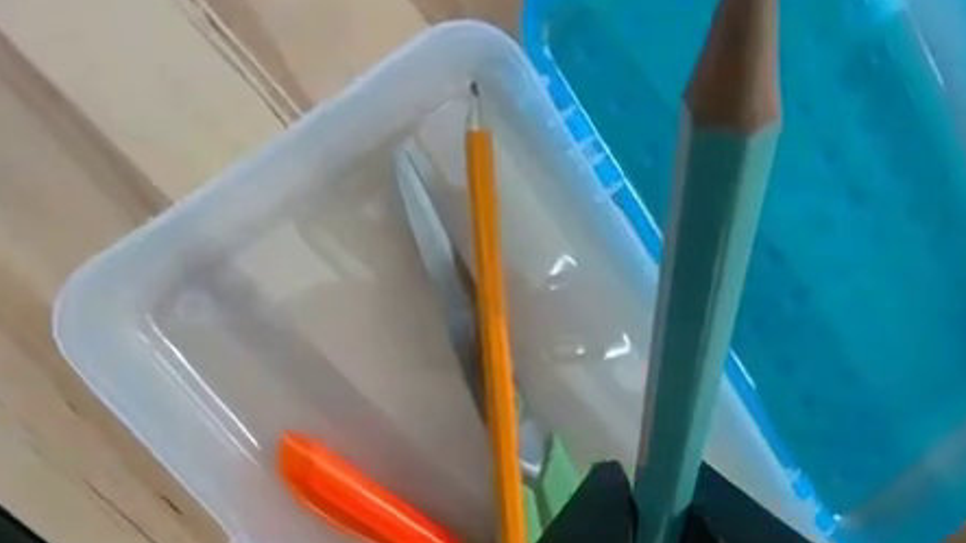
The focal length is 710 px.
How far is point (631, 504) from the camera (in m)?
0.089
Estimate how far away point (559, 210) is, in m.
0.219
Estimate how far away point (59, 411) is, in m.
0.197
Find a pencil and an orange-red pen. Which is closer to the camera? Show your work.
Pencil: at (729, 136), depth ≈ 5.7 cm
Orange-red pen: at (345, 498), depth ≈ 21.2 cm
Compare the depths: 5.7 < 21.2
Closer to the camera: pencil
